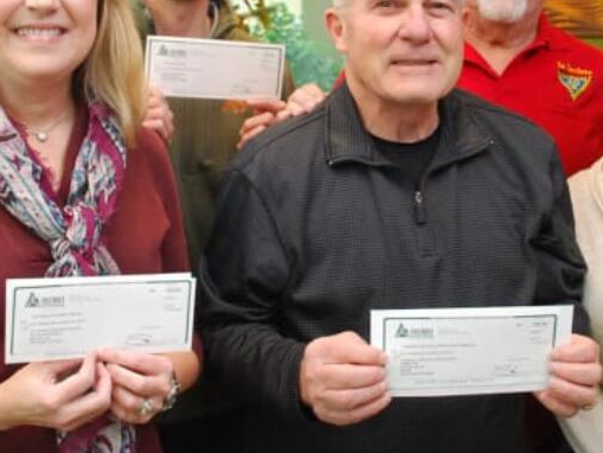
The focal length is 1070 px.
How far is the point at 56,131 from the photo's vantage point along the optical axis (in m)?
1.52

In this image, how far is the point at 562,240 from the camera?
1665mm

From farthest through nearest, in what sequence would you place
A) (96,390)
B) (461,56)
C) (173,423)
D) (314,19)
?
(314,19) > (173,423) > (461,56) > (96,390)

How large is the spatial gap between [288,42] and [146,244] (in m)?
3.45

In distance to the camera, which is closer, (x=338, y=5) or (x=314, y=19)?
(x=338, y=5)

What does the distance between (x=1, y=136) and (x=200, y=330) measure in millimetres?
428

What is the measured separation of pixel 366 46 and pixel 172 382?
1.84 ft

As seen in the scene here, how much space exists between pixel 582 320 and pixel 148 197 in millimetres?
697

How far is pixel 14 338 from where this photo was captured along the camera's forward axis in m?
1.29

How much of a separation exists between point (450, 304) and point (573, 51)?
104 cm

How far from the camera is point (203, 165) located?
219 centimetres

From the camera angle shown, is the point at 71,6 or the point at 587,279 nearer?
the point at 71,6

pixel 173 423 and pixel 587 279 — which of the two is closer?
pixel 587 279

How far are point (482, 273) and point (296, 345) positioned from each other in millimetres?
287

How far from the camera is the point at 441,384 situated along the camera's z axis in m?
1.44

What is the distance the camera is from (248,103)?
7.08 ft

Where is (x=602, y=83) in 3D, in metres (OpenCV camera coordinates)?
(0.65, -0.31, 2.28)

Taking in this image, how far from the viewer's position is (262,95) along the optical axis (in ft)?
6.91

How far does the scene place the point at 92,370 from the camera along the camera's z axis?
4.34ft

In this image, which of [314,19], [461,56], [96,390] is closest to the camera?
[96,390]

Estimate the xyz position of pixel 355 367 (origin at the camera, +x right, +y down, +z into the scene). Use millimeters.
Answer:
(71, 181, 1408)

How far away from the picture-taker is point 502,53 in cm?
234

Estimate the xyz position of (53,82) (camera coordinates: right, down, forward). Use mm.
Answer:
(-346, -202, 1489)
